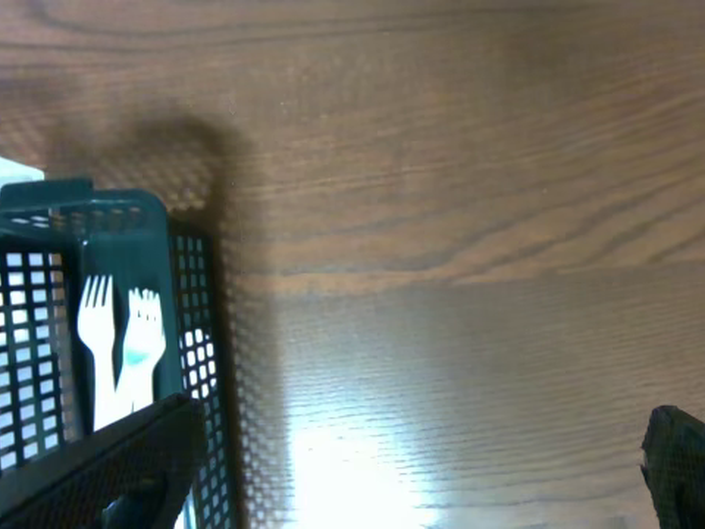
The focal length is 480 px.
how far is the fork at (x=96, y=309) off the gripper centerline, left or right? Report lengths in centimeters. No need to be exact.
left: 24
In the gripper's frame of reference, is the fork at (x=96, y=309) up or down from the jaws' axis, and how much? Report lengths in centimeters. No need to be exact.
down: 10
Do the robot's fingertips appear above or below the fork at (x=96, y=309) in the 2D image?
below
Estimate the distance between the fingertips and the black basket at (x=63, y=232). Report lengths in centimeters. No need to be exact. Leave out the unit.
34
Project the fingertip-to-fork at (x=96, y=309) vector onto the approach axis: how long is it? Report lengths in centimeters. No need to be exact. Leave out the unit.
23
